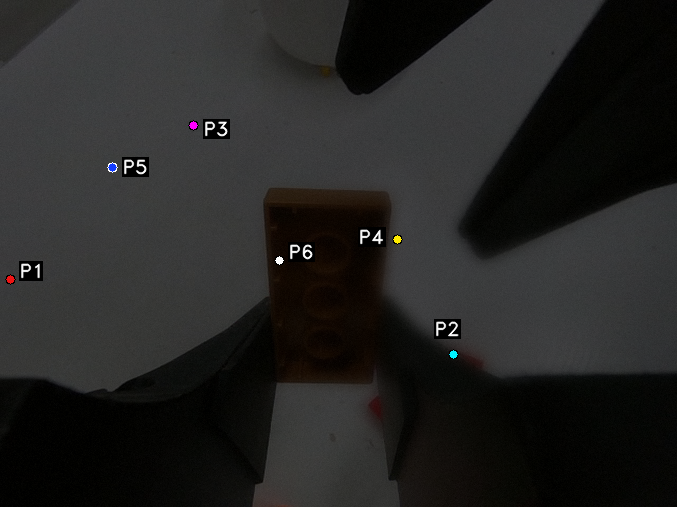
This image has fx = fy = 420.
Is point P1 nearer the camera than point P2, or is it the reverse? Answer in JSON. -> {"value": "point P2"}
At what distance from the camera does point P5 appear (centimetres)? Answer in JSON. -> {"value_cm": 38}
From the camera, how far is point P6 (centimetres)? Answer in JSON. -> {"value_cm": 12}
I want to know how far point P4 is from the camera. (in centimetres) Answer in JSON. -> {"value_cm": 34}
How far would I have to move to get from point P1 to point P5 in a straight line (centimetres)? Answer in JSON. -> {"value_cm": 13}
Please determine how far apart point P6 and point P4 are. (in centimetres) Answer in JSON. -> {"value_cm": 23}
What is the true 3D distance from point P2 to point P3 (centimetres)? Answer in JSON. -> {"value_cm": 37}
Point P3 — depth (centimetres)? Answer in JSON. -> {"value_cm": 39}
